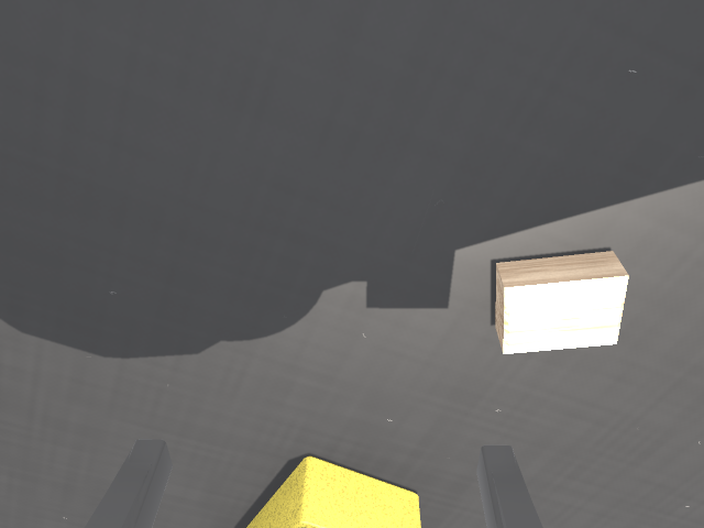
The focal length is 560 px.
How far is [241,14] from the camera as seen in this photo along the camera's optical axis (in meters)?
0.151

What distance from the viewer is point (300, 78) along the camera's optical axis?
0.160 metres

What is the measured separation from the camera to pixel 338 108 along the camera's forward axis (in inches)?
6.50

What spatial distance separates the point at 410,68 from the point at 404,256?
6.4 centimetres

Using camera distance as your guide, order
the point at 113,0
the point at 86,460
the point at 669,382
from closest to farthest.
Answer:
1. the point at 113,0
2. the point at 669,382
3. the point at 86,460

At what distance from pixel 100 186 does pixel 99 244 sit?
0.076 ft

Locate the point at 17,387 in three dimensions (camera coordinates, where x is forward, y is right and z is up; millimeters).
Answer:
(236, -140, -52)

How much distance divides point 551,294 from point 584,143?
1.89 inches

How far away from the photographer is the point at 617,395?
234mm

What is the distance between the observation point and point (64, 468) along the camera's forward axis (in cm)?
26.8

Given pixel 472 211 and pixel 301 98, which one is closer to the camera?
pixel 301 98

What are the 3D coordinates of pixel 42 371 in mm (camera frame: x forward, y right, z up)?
(230, -126, -44)

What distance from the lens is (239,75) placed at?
160 mm

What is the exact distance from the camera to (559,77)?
0.159m

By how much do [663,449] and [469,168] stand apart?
172mm

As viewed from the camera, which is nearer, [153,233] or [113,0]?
[113,0]

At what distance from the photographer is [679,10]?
0.148 metres

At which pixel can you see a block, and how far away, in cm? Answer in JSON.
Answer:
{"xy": [560, 301], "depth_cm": 18.4}
